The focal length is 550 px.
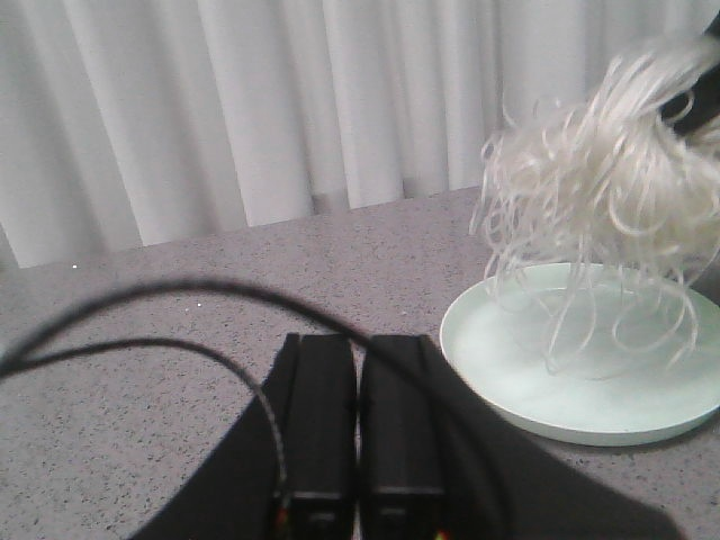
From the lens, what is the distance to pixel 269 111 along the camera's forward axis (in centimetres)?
64.8

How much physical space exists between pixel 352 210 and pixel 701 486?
1.596 ft

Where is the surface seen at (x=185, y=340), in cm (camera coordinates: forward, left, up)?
(47.4, 15.0, -8.1)

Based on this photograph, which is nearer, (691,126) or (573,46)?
(691,126)

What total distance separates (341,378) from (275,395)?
13 mm

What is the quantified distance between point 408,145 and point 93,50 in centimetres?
37.5

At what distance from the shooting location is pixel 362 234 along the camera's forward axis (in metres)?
0.627

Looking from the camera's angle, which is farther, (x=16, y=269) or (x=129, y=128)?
(x=16, y=269)

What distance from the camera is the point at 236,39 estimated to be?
60.5cm

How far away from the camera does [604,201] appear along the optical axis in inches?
11.29

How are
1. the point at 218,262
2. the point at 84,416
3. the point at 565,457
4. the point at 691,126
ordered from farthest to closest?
the point at 218,262 → the point at 84,416 → the point at 565,457 → the point at 691,126

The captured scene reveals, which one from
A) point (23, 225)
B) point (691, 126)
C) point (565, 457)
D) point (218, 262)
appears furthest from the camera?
point (23, 225)

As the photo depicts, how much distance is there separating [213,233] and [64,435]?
0.363 metres

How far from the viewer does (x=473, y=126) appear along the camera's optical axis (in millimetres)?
678

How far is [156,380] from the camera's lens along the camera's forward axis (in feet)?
1.408

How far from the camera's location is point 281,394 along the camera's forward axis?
0.092 m

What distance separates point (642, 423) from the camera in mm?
315

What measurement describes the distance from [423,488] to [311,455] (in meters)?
0.017

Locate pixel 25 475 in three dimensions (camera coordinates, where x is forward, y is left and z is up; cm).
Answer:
(35.7, 21.6, -14.8)

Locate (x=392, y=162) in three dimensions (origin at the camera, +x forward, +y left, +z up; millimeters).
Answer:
(699, -39, 105)

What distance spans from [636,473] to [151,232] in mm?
581

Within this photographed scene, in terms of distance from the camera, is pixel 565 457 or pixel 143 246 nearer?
pixel 565 457

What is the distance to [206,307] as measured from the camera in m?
0.525
